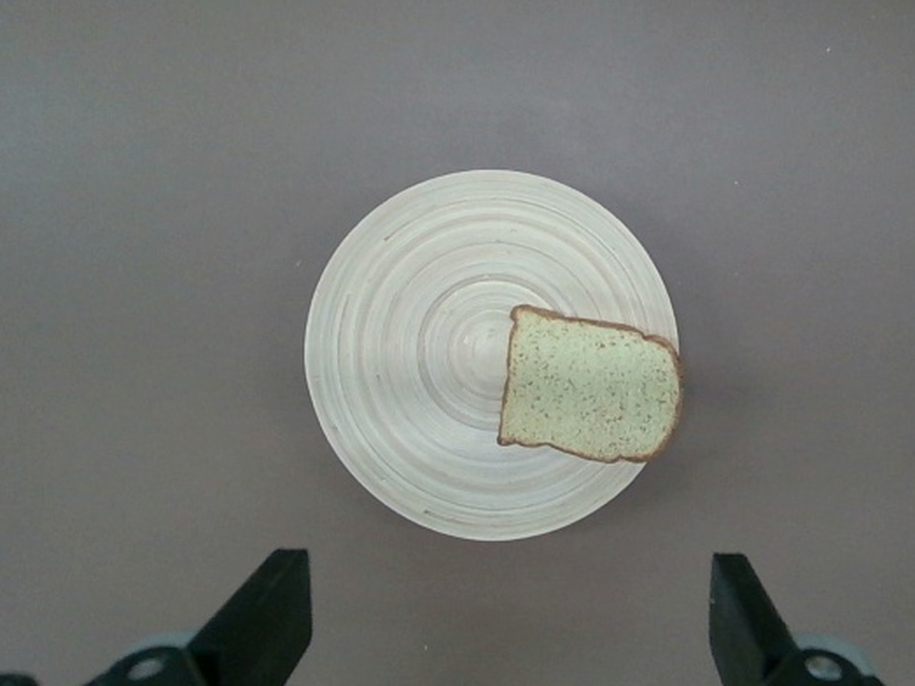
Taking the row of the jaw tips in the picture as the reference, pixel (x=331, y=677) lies below it.
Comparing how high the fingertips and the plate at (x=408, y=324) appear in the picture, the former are lower.
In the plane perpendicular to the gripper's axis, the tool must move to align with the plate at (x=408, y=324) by 4 inches left and 1 inch up.
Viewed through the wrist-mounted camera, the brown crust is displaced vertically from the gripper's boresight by 1 inch up.
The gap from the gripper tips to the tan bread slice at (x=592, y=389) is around 15 inches.
